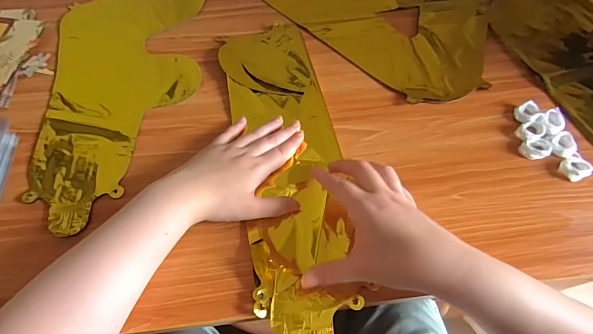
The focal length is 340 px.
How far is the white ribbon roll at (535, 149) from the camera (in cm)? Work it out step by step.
Edge pixels: (518, 150), (552, 148)
Physical span: about 4.1 cm
Apparent span = sqrt((552 - 518)^2 + (150 - 148)^2) = 34 px
Depth = focal length * physical span / apparent span = 340 * 4.1 / 34 = 41.0 cm
